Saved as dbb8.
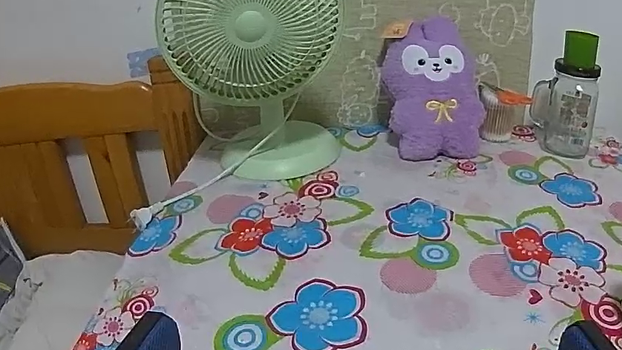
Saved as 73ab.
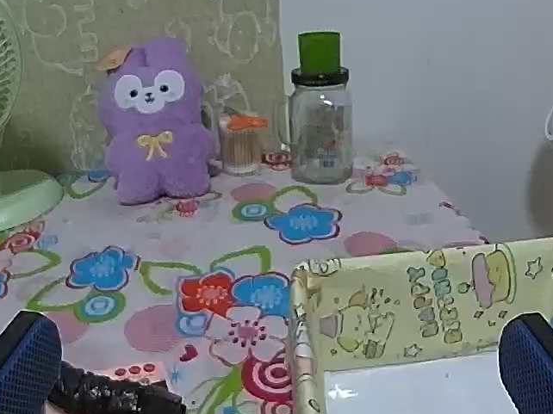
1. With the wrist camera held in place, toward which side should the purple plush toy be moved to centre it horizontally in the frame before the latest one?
Left.
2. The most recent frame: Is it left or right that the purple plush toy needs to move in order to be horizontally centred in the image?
Right.
